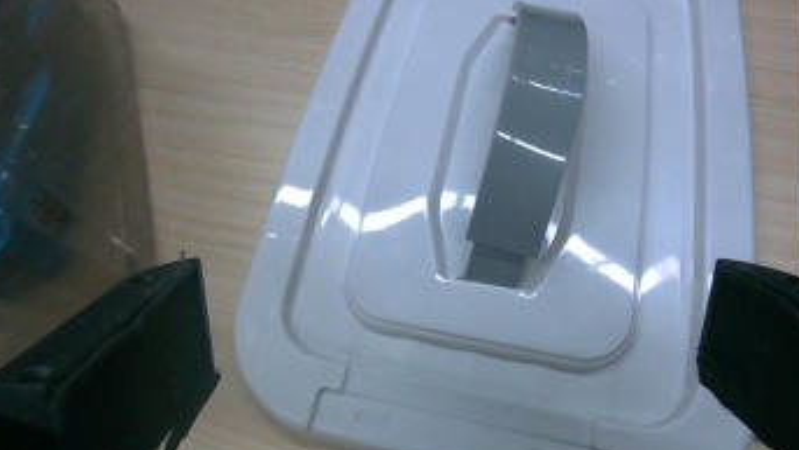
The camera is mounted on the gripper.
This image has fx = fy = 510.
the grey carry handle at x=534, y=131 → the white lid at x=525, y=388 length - 82 millimetres.
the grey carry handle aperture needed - 25 millimetres.
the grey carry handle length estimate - 100 millimetres.
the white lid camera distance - 162 millimetres.
